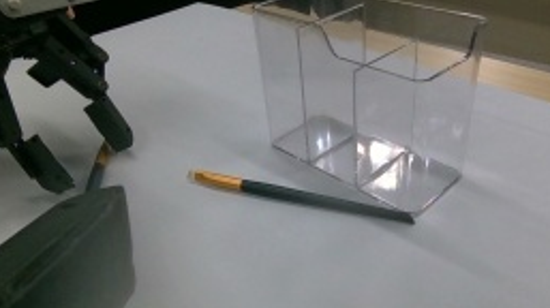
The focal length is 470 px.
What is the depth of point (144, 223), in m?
0.28
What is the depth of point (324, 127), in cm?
28.5
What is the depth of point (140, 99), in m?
0.42
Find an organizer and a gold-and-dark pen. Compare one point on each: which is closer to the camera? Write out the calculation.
Organizer: at (367, 135), depth ~ 26.1 cm
Gold-and-dark pen: at (212, 178), depth ~ 30.1 cm
Comparison: 26.1 < 30.1
Closer to the camera: organizer
